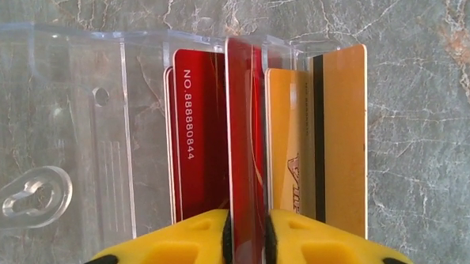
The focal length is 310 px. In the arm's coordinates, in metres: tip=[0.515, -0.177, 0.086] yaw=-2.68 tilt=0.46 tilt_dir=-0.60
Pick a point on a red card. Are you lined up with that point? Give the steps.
Red card: pixel (247, 147)
Where the gripper would land: (248, 223)
Gap right in the image ≈ 0.000 m
Gap up in the image ≈ 0.023 m
Image right, in the arm's axes = (cos(yaw), sin(yaw)) = (cos(-2.68), sin(-2.68)) = (-0.895, -0.445)
Image up, in the arm's axes = (-sin(yaw), cos(yaw)) = (0.445, -0.895)
Move = gap right × image right + gap up × image up = 0.000 × (-0.895, -0.445) + 0.023 × (0.445, -0.895) = (0.010, -0.021) m
Goal = tip + move = (0.515, -0.177) + (0.010, -0.021) = (0.525, -0.198) m
Distance to move = √(0.010² + (-0.021)²) = 0.023 m
Lined up (within 0.02 m)? 0.023 ≥ 0.02, so no
